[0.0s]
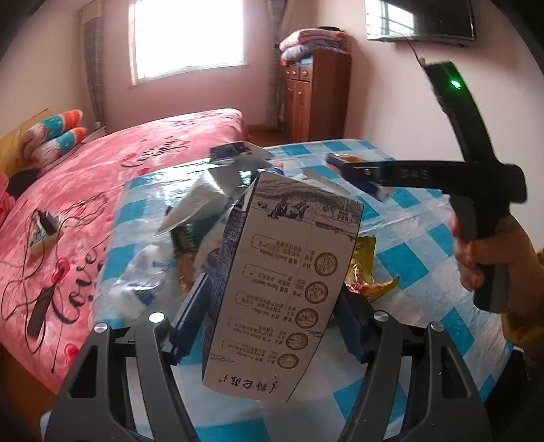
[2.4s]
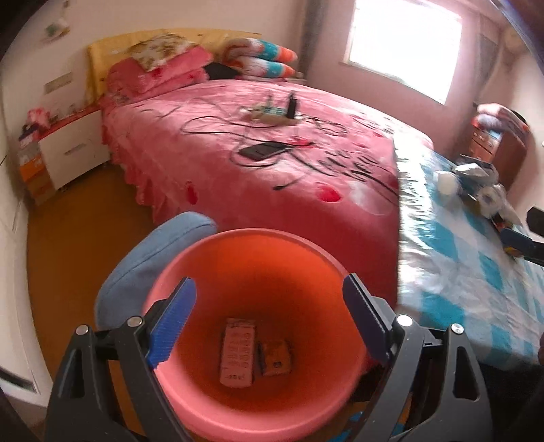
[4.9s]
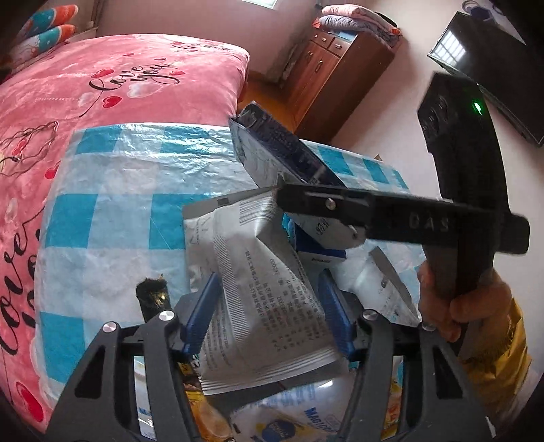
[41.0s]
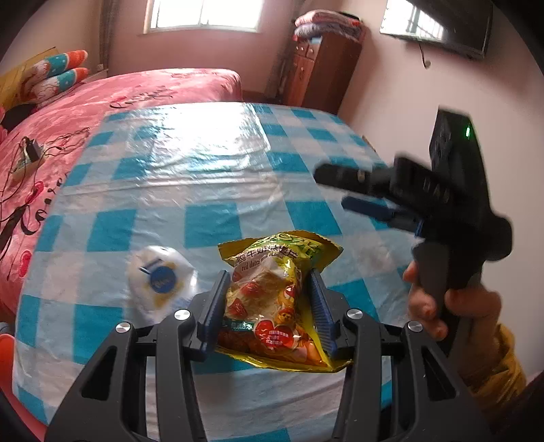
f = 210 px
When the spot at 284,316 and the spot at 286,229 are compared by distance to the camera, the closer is the spot at 284,316.
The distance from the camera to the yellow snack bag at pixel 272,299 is 0.092 meters.
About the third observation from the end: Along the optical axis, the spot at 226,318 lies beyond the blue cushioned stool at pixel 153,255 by 0.074 meters.
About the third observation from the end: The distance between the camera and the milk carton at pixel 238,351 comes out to 0.278 meters.
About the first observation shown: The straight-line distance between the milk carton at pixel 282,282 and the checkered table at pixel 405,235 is 0.236 meters.
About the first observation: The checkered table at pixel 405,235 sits 0.244 meters from the camera.
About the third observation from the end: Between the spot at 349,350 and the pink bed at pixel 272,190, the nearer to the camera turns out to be the spot at 349,350.
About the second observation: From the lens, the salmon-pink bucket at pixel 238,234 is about 0.233 meters away.
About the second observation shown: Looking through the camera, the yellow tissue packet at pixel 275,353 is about 0.289 meters away.
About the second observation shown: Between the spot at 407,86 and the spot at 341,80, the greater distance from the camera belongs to the spot at 341,80.
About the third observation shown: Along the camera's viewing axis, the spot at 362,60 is 0.916 meters out.
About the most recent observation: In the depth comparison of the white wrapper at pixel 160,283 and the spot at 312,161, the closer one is the white wrapper at pixel 160,283.
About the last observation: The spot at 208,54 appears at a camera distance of 1.766 meters.
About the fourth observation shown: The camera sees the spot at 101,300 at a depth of 0.128 meters.
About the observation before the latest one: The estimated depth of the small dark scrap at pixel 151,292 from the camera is 0.112 meters.
